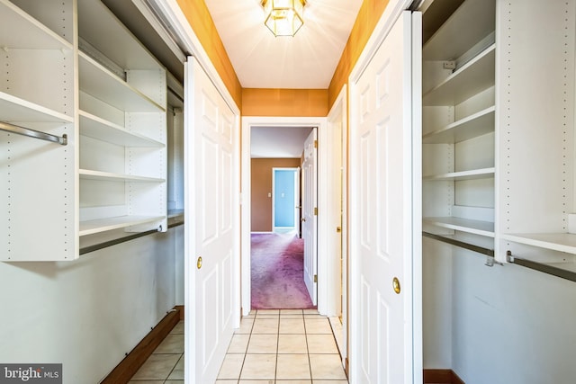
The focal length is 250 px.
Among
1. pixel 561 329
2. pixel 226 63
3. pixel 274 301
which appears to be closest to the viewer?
pixel 561 329

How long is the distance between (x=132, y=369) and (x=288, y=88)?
265 centimetres

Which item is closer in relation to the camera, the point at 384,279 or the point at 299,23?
the point at 384,279

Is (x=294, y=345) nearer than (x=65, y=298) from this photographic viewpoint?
No

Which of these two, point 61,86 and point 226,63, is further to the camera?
point 226,63

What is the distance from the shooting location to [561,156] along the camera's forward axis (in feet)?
2.81

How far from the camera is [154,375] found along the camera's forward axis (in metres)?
1.77

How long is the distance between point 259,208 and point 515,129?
7148mm

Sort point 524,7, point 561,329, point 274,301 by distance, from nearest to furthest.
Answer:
point 524,7 < point 561,329 < point 274,301

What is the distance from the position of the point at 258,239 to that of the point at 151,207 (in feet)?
17.0

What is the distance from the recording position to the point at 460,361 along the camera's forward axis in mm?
1582

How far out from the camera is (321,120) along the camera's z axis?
2.55m

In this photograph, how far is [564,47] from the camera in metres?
0.85

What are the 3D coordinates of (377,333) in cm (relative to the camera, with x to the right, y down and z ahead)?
(43, 69, 122)

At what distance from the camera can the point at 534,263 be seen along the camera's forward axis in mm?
779

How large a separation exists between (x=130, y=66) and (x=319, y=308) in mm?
2658

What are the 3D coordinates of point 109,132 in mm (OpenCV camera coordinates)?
(-939, -312, 1318)

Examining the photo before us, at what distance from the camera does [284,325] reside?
243 centimetres

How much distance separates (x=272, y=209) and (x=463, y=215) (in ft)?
21.4

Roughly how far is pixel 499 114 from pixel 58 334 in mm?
2120

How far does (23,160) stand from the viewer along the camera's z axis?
0.91m

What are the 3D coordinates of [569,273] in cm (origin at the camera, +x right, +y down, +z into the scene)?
(77, 22, 68)

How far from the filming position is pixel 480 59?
1006 mm
